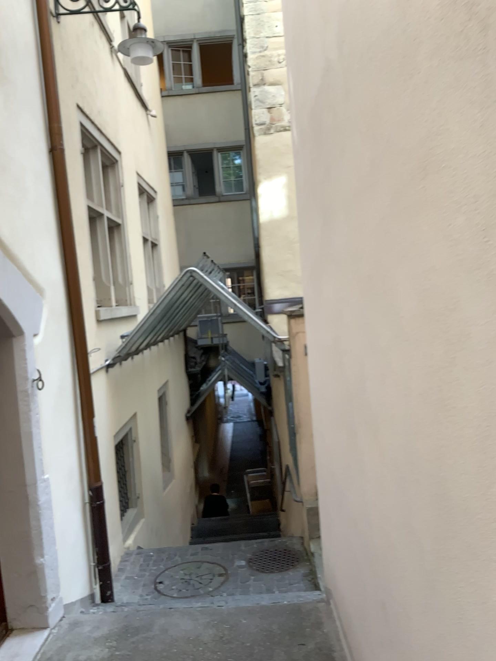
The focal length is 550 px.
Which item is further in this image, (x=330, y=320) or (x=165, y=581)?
(x=165, y=581)

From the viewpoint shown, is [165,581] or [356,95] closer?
[356,95]

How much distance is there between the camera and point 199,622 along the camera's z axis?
3412 millimetres

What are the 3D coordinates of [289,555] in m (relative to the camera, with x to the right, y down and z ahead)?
(0.36, 2.02, 4.94)

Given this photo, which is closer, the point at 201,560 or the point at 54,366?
the point at 54,366

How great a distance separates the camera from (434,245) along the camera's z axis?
119 centimetres

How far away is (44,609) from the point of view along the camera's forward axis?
3318 millimetres

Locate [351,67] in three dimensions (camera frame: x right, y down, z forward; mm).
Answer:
(331, -845, 1793)

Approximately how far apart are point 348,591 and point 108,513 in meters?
2.56

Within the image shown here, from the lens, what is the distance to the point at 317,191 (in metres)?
2.75

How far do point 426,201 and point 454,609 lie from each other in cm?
91

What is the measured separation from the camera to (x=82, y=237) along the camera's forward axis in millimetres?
4438

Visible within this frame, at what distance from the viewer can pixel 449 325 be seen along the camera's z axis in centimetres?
113

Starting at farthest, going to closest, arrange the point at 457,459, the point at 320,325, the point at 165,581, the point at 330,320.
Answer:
the point at 165,581
the point at 320,325
the point at 330,320
the point at 457,459

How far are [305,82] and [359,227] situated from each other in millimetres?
1401

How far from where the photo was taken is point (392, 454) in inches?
66.1

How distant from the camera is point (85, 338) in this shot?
438cm

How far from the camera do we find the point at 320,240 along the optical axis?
108 inches

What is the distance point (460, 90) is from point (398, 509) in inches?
46.4

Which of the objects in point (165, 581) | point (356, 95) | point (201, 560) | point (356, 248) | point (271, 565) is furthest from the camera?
point (201, 560)

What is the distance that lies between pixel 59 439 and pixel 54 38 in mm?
2935

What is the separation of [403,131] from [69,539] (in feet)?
11.4

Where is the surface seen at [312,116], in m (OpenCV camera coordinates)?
(0.32, -1.05, 2.75)
